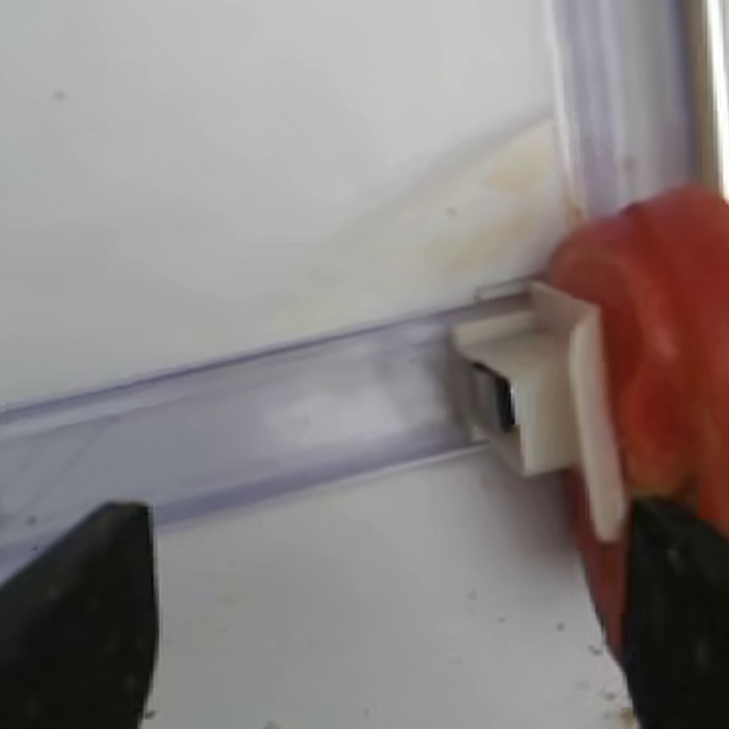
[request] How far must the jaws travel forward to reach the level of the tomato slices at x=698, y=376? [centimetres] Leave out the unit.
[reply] 4.2
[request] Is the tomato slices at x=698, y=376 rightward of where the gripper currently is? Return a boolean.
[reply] true
